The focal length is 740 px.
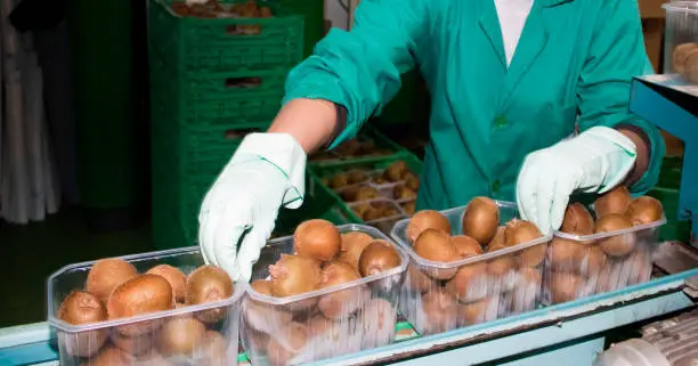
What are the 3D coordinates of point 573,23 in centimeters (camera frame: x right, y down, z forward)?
(51, -36, 169)

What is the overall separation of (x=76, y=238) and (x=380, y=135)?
5.85 ft

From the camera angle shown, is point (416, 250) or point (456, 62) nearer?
point (416, 250)

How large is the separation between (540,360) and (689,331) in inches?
9.4

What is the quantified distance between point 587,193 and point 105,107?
10.0 ft

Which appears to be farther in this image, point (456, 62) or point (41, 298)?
point (41, 298)

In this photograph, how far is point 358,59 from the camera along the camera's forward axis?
152 centimetres

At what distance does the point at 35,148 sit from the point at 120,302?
11.6 ft

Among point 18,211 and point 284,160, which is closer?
point 284,160

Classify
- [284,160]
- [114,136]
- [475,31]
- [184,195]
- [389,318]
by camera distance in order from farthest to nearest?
[114,136] → [184,195] → [475,31] → [284,160] → [389,318]

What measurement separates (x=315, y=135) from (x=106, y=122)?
2854 mm

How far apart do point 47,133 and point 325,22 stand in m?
1.72

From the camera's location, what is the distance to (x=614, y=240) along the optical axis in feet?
3.94

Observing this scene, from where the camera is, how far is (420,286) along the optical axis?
112cm

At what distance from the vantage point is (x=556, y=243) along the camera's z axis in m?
1.19

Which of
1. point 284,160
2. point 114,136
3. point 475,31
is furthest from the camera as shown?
point 114,136

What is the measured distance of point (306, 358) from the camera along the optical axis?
1.01 meters

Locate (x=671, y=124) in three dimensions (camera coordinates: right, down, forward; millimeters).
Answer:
(579, -104, 1337)

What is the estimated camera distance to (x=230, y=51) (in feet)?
10.6

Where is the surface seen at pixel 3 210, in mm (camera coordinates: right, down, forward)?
(-1972, 156, 4254)

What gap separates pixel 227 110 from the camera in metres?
3.30

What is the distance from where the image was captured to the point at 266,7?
3676 mm

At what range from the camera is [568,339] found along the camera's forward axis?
115 cm
